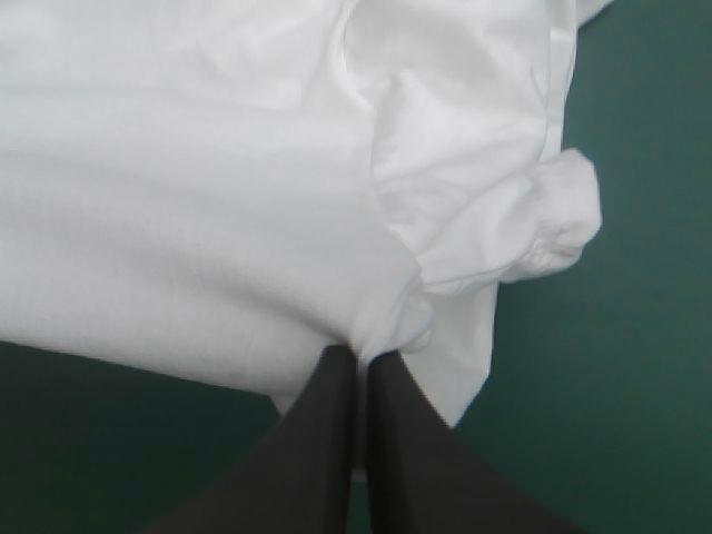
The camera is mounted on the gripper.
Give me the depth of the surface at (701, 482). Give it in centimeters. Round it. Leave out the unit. 24
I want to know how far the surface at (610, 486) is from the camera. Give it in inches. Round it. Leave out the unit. 10
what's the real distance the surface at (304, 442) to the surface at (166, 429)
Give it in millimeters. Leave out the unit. 232
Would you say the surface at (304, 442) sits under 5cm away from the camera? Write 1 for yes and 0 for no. 0
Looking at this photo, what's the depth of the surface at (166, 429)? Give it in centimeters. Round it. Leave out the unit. 28
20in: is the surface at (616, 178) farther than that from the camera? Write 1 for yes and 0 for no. 0
